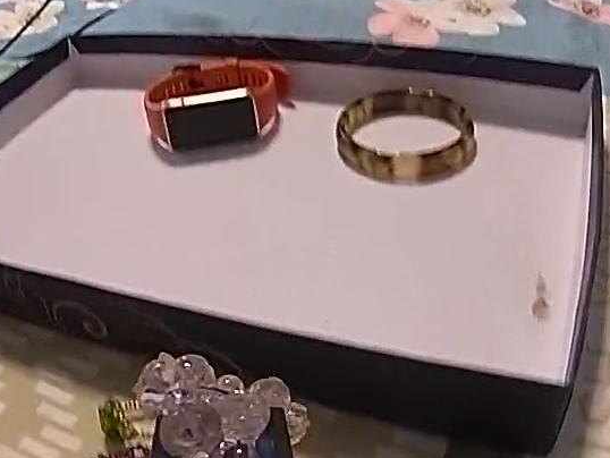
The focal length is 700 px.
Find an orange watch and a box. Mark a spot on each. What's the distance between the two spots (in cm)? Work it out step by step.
Orange watch: pixel (225, 102), depth ≈ 30.6 cm
Box: pixel (389, 302), depth ≈ 22.8 cm
Offset in the image plane ≈ 10.1 cm
Depth offset = 30.6 - 22.8 = 7.8 cm
Distance = sqrt(offset in the image plane^2 + depth offset^2) = sqrt(10.1^2 + 7.8^2) = 12.8 cm
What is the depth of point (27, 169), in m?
0.341
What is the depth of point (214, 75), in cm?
35.1
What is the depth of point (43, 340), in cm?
24.7
